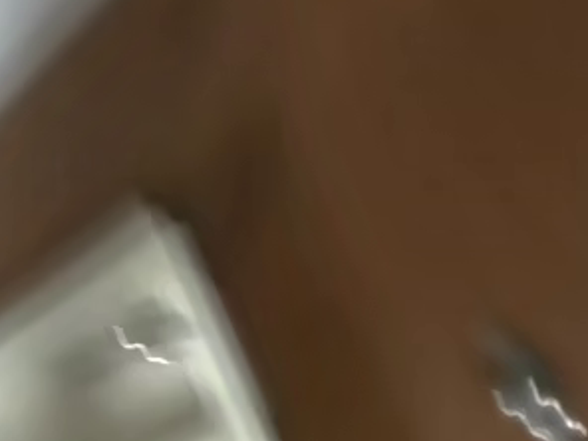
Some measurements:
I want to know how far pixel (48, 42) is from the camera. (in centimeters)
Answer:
Roughly 41.1 centimeters.
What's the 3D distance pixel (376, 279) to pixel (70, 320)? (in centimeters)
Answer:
Roughly 21.0 centimeters.
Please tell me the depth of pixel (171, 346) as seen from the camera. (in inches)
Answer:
Roughly 14.4 inches.
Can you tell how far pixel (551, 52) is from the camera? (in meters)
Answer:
Roughly 0.269 meters.
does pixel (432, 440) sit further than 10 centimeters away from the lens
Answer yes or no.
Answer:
Yes.
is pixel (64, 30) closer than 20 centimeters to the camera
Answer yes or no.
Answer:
No.
